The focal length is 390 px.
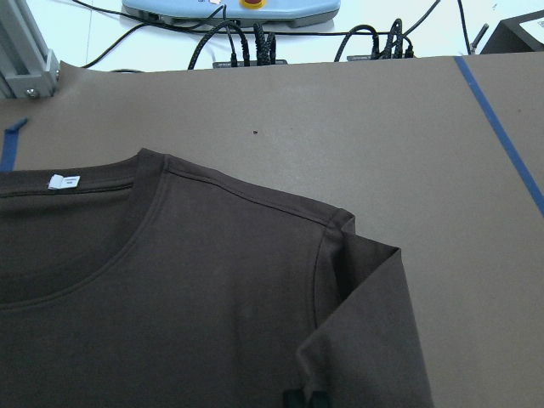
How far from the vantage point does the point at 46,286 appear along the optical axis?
245 mm

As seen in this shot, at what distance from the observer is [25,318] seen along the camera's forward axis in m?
0.23

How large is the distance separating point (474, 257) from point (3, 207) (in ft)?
1.08

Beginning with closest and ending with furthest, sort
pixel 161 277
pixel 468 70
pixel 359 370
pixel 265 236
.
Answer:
pixel 359 370 < pixel 161 277 < pixel 265 236 < pixel 468 70

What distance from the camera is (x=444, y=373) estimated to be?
23.9 centimetres

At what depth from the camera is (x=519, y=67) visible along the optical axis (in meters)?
0.40

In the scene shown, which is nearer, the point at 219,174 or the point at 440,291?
the point at 440,291

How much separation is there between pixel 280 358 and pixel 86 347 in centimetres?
11.4

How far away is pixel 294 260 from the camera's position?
0.27 m

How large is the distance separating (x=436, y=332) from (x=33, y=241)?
26.9 centimetres

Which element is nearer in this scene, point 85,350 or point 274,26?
point 85,350

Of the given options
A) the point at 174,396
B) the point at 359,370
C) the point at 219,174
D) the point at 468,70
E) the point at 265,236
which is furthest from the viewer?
the point at 468,70

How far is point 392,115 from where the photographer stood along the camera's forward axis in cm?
34.6

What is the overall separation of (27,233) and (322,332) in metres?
0.20

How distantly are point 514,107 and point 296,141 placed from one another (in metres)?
0.21

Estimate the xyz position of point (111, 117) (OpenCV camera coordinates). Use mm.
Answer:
(-130, -69, 318)

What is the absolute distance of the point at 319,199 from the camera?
295 millimetres

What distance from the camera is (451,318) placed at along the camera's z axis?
0.26m

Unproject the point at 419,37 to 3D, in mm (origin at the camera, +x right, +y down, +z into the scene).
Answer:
(215, -242, 576)

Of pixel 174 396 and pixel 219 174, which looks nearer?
pixel 174 396

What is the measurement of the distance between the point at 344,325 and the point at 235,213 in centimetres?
11.7

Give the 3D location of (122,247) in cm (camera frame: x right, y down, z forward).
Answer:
(-10.0, 3.0, 26.2)

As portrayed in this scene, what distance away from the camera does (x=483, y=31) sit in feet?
1.77
